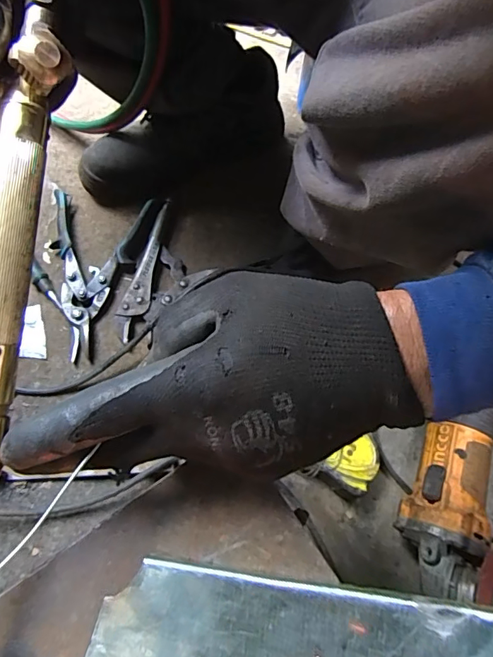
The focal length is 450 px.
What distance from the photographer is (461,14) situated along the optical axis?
0.513 feet

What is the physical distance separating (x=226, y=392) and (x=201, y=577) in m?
0.103

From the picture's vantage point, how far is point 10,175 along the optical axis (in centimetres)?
19.9

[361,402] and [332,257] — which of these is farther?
[332,257]

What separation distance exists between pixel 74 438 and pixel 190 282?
385 millimetres

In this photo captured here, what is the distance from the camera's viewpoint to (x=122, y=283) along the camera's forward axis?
55.9 cm

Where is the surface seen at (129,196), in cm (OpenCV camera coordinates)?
(-16.0, -18.2, 58.7)

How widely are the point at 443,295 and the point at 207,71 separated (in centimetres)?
42.7

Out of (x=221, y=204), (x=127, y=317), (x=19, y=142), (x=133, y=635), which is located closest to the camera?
(x=19, y=142)

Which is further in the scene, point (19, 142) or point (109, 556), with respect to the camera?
point (109, 556)

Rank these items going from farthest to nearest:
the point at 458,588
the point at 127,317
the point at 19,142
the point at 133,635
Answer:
the point at 127,317 > the point at 458,588 > the point at 133,635 > the point at 19,142

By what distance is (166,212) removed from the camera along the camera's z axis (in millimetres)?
593

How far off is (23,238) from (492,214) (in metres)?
0.209

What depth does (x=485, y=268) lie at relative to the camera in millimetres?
213

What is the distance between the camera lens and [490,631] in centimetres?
24.3

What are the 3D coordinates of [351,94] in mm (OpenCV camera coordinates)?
(46, -104, 196)

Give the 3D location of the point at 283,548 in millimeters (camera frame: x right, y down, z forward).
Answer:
(17, 112, 254)

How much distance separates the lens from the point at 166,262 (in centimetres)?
57.3

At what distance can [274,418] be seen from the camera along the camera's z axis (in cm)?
19.9

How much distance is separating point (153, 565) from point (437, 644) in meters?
0.135

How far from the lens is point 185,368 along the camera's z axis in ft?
0.630

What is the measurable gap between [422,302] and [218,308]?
0.091m
